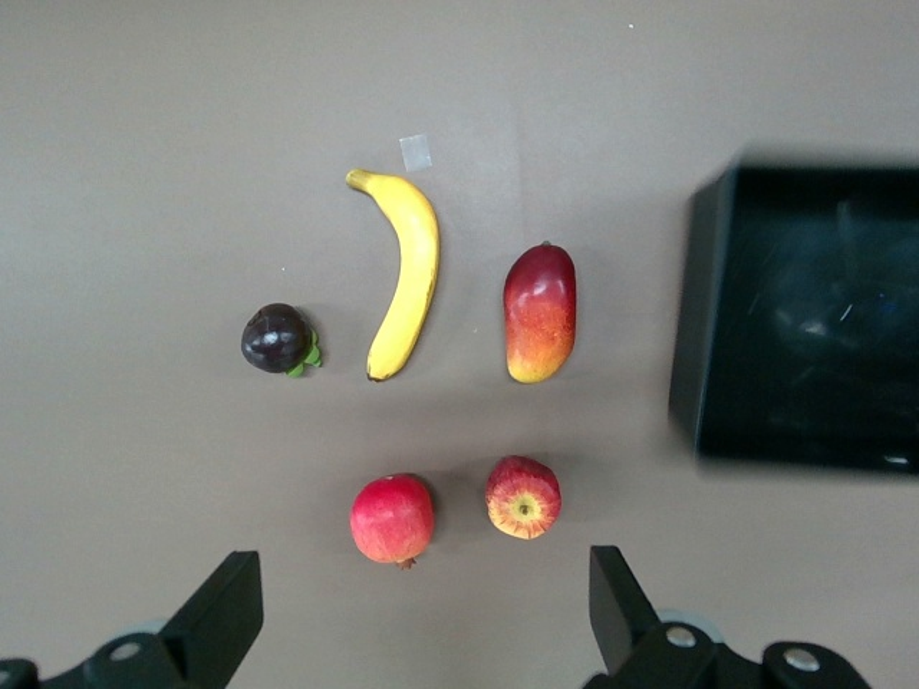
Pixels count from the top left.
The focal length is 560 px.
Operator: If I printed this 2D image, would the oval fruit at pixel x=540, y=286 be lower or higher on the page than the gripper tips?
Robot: higher
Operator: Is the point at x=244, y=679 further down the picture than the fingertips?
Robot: yes
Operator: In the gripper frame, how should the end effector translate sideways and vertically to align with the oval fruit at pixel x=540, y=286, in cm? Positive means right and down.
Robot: [+7.3, -8.9]
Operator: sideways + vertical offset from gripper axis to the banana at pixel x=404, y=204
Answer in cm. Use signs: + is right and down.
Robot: [-4.2, -16.0]
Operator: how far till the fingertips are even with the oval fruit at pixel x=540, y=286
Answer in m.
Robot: 0.306
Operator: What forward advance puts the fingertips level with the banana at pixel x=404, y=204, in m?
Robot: 0.331
